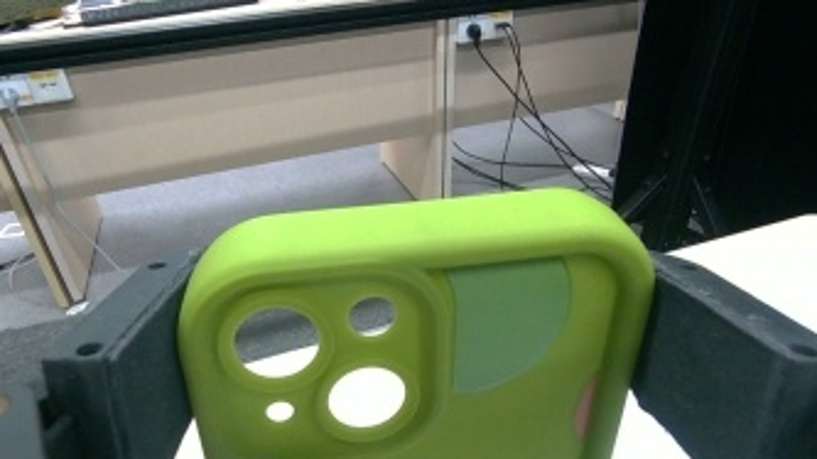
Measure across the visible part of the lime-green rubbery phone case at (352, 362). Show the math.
Real span ≈ 7.4 cm
Edges: (182, 362), (634, 362)
Span in the image = 634 − 182 = 452 px
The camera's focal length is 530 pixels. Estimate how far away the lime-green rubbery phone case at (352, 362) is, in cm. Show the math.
Distance from the camera = focal length × real span / span in the image = 530 × 7.4 / 452 = 8.7 cm
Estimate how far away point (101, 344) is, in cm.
6.8
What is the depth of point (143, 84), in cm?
134.4
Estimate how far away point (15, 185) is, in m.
1.351
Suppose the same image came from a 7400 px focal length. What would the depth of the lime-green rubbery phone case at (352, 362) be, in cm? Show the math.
Distance from the camera = focal length × real span / span in the image = 7400 × 7.4 / 452 = 121.2 cm
